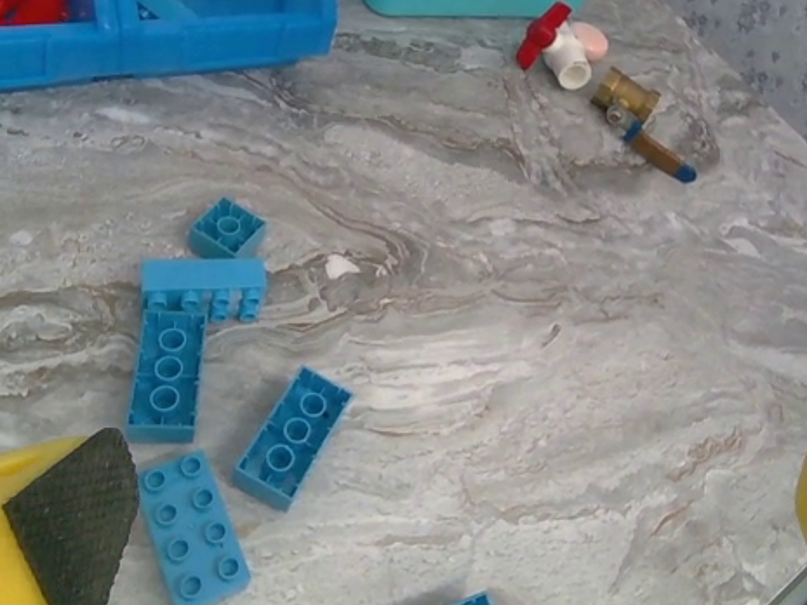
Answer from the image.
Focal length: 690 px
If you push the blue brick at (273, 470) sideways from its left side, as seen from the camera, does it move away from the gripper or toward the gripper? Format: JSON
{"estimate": "toward the gripper"}
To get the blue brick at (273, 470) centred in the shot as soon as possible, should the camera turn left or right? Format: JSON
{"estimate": "left"}
